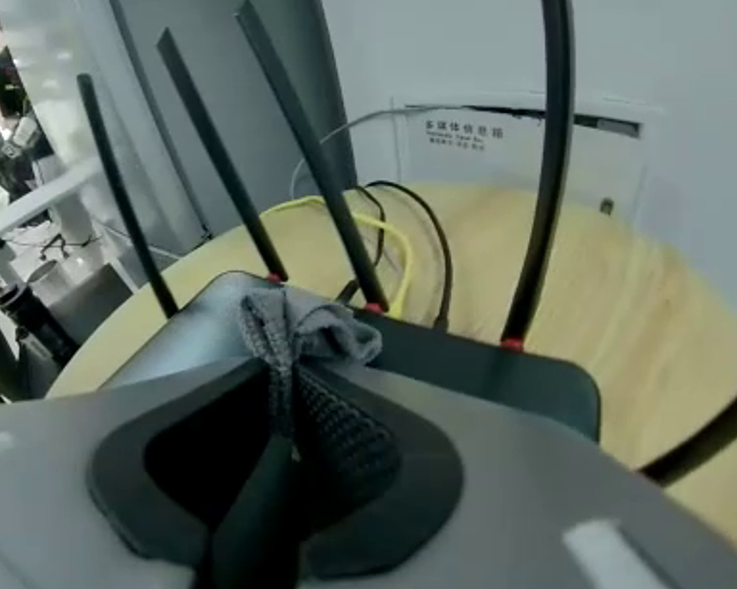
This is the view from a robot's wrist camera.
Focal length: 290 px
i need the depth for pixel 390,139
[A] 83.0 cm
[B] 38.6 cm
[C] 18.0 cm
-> B
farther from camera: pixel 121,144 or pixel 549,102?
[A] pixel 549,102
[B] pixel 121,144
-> B
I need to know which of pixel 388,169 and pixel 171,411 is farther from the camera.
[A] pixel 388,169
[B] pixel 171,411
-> A
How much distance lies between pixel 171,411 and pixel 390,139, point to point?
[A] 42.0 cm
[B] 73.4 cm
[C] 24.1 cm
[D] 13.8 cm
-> A
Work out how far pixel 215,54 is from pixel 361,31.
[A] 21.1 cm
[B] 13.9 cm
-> A
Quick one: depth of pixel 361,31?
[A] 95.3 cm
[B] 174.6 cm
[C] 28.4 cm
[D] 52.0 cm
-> C
